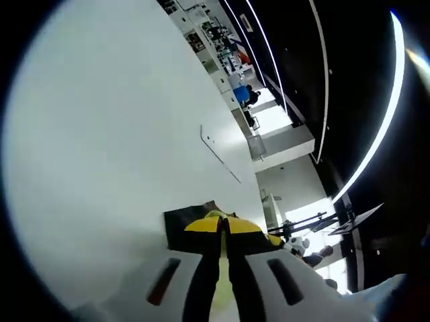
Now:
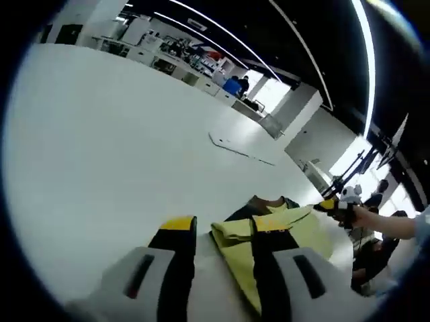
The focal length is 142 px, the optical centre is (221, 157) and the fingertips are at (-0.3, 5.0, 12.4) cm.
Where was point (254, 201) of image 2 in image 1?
[211, 206]
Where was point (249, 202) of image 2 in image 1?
[206, 205]
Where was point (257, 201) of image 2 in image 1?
[214, 207]
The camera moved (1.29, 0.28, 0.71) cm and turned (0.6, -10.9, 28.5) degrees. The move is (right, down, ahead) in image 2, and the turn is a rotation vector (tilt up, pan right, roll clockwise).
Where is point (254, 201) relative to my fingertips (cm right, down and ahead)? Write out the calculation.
In image 1: (211, 206)
Lens distortion: small
Corrected for the turn = (211, 206) rotated by (-0.6, 10.9, -28.5) degrees = (263, 201)
Parallax in x = 263 - 254 = 9 px, too small to triangulate
Depth ≈ 23.6 cm
Right of the camera ≈ 5.8 cm
Down from the camera ≈ 7.7 cm
Offset = (right, down, depth) - fingertips = (5.8, 7.7, 23.6) - (-0.3, 5.0, 12.4) = (6.1, 2.7, 11.2) cm
Would the fingertips close on that exact spot? no
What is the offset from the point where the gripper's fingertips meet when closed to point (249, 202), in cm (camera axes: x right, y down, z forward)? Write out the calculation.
In image 1: (206, 205)
Lens distortion: small
Corrected for the turn = (206, 205) rotated by (-0.6, 10.9, -28.5) degrees = (258, 202)
Parallax in x = 258 - 249 = 9 px, too small to triangulate
Depth ≈ 22.6 cm
Right of the camera ≈ 4.7 cm
Down from the camera ≈ 7.6 cm
Offset = (right, down, depth) - fingertips = (4.7, 7.6, 22.6) - (-0.3, 5.0, 12.4) = (5.0, 2.6, 10.2) cm
Would the fingertips close on that exact spot? no
